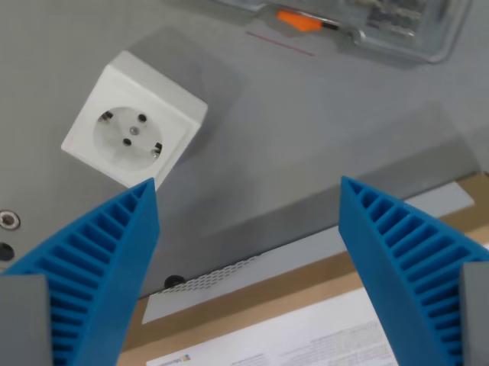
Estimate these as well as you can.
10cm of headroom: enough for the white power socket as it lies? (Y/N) Y
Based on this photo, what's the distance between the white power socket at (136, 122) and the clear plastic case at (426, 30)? Somewhere around 18.2cm.
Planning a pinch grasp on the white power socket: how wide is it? Maybe 6.0cm.
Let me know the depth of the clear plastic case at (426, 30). Looks like 27.5cm.
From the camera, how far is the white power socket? 28.3cm, roughly.
